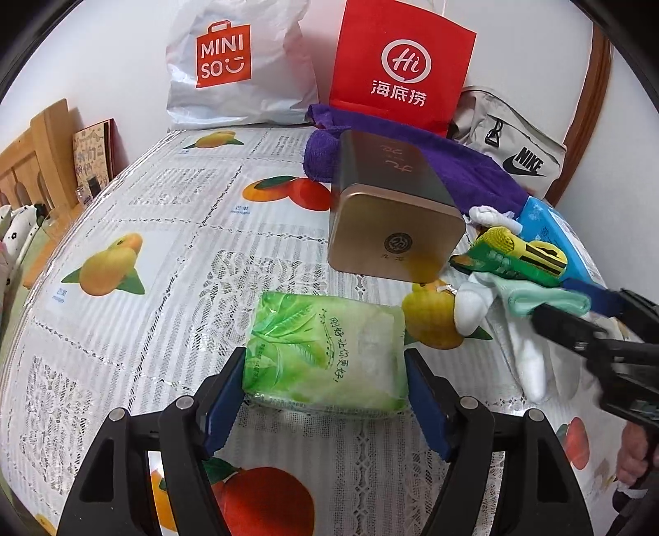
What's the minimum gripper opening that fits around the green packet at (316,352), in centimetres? around 7.0cm
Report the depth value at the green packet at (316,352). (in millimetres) around 106mm
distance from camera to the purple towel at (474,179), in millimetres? around 341mm
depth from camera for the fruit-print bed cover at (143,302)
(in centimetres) around 13.0cm
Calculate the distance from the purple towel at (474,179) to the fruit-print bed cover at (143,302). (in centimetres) around 46.1cm
